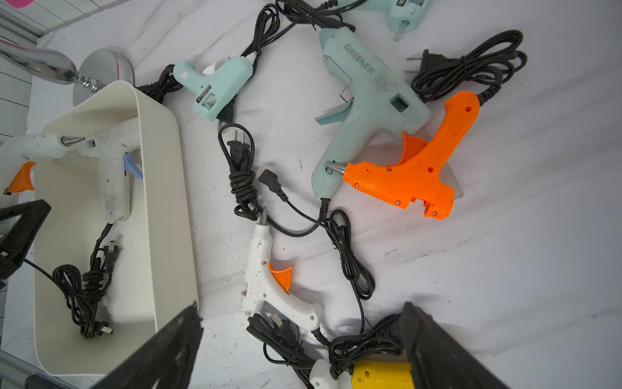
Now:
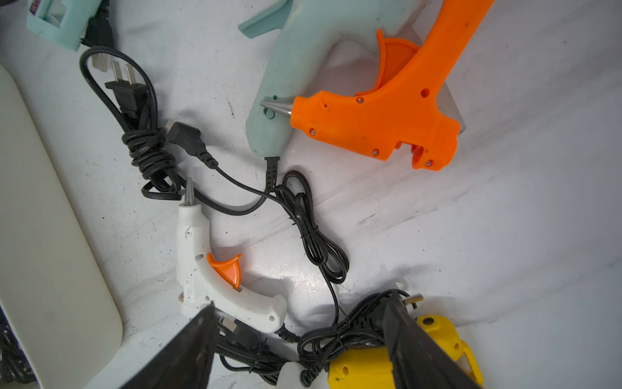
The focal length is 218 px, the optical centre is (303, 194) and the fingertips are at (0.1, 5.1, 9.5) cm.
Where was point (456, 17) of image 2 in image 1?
[449, 130]
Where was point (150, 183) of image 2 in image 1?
[239, 206]
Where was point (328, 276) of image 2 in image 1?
[358, 293]
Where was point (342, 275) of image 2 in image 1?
[369, 293]
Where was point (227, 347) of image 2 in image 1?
[273, 338]
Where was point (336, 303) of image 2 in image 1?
[362, 315]
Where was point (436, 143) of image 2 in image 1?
[438, 200]
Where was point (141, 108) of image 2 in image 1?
[244, 158]
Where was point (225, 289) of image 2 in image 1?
[279, 290]
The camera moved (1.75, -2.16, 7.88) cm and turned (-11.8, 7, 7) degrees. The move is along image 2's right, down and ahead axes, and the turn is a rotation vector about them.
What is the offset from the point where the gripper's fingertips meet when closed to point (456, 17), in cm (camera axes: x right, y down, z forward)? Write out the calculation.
Same point in image 1: (449, 130)
Lens distortion: small
Corrected for the turn = (449, 130) rotated by (11.8, -7, -7) degrees = (413, 67)
Parallax in y = 67 − 17 = 50 px
Pixels from centre = 67 − 194 = -127 px
Depth = (focal length × move down − pixels from centre × move ahead) / parallax = (218 × (-2.16) − (-127) × 7.88) / 50 = (-470.88 − (-1000.76)) / 50 = 529.88 / 50 = 10.6 cm
Right of the camera ≈ 7.5 cm
Down from the camera ≈ -8.1 cm
Offset = (right, down, depth) − fingertips = (7.5, -8.1, 10.6) − (0.1, 5.1, 9.5) = (7.4, -13.2, 1.1) cm
Would closing now pinch that exact spot? no
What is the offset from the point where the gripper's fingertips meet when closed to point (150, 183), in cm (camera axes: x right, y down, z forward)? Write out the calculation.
Same point in image 1: (239, 206)
Lens distortion: small
Corrected for the turn = (239, 206) rotated by (11.8, -7, -7) degrees = (208, 170)
Parallax in x = 208 − 150 = 58 px
Pixels from centre = 208 − 303 = -95 px
Depth = (focal length × move right − pixels from centre × move ahead) / parallax = (218 × 1.75 − (-95) × 7.88) / 58 = (381.5 − (-748.6)) / 58 = 1130.1 / 58 = 19.5 cm
Right of the camera = (x − centre x) × depth / focal length = (150 − 303) × 19.5 / 218 = -13.7 cm
Down from the camera = (y − centre y) × depth / focal length = (183 − 194) × 19.5 / 218 = -1.0 cm
Offset = (right, down, depth) − fingertips = (-13.7, -1.0, 19.5) − (0.1, 5.1, 9.5) = (-13.8, -6.1, 10.0) cm
Would closing now pinch that exact spot? no
